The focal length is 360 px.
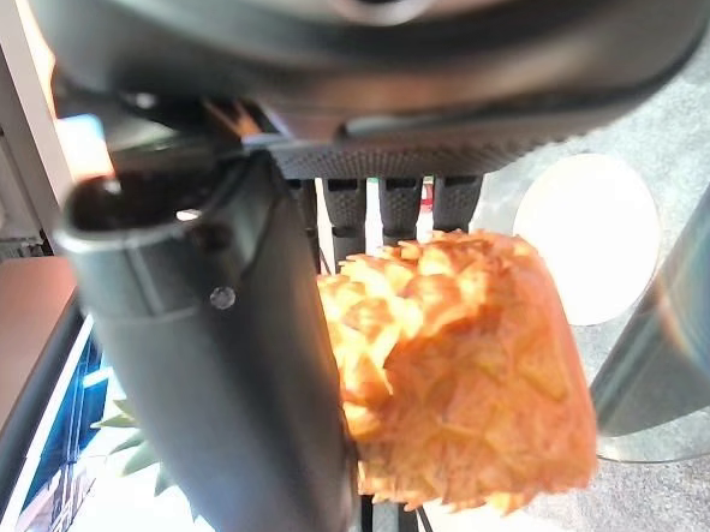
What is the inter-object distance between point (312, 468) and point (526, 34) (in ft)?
0.257

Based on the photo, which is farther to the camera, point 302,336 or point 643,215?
point 643,215

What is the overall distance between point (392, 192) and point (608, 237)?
349 mm

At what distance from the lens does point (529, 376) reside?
89 millimetres

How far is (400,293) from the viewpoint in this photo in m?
0.103

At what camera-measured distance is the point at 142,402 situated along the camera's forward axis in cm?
5.8

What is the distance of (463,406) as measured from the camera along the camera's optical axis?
0.088 m

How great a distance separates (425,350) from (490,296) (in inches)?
0.90

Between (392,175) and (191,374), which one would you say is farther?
(392,175)

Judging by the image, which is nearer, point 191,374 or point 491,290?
point 191,374

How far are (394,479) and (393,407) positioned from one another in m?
0.018

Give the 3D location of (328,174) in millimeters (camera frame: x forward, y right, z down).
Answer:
(83, -6, -21)

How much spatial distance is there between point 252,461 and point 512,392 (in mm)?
62

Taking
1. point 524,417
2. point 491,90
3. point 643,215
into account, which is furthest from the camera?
point 643,215

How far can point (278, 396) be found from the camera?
6.1cm

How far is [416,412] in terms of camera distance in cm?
9.0

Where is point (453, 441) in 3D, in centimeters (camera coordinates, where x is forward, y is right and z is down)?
(8.8, 2.4, 4.3)

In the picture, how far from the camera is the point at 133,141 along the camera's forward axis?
1.99 inches

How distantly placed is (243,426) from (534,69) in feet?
0.218

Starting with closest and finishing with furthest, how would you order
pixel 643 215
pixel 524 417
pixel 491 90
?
pixel 491 90
pixel 524 417
pixel 643 215

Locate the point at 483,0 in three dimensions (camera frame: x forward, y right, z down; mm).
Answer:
(41, 14, -29)

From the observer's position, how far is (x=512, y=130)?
5.4 centimetres

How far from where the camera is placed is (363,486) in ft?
0.297
